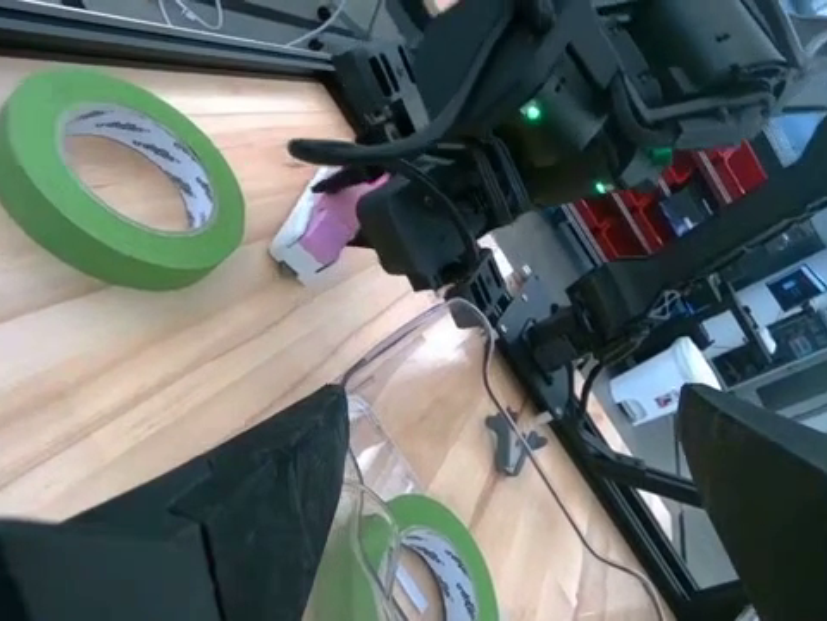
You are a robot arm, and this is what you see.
Input: Which direction, right or left, takes the gripper farther from the green tape roll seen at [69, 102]?
Output: right
Input: Is 10 cm forward too short, in the sense that the gripper's fingertips would stop short of the green tape roll?
Output: yes
